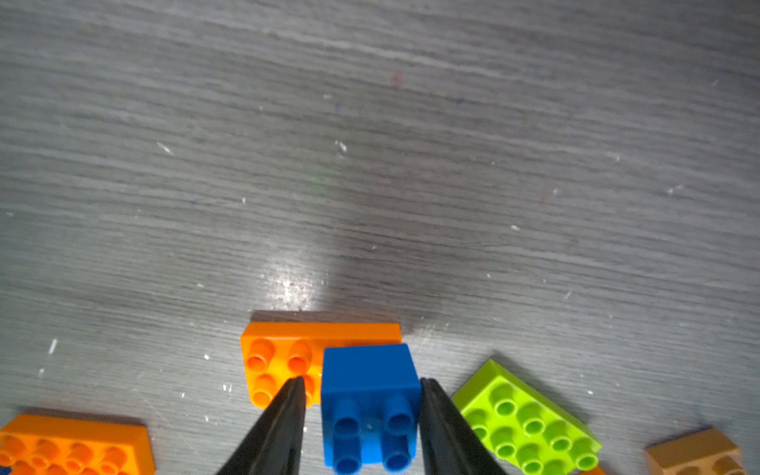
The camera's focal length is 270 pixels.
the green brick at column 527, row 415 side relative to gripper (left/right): Right.
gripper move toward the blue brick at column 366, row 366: 2 mm to the left, then 10 mm up, then 2 mm forward.
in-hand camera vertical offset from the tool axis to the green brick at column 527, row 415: 20 mm down.
